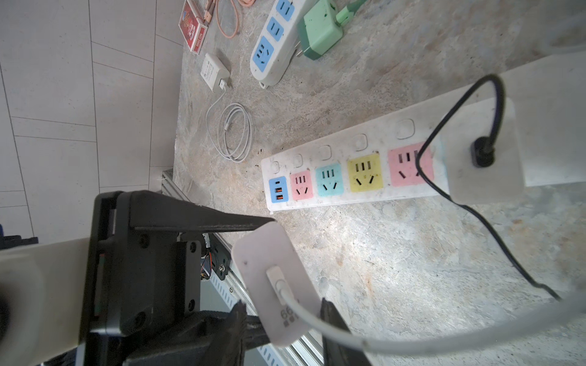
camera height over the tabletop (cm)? 25.6 centimetres
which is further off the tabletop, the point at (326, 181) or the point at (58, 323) the point at (58, 323)
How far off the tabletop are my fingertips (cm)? 19.0 centimetres
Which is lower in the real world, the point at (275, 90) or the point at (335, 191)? the point at (275, 90)
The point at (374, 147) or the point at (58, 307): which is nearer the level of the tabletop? the point at (374, 147)
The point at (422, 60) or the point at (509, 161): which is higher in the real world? the point at (509, 161)
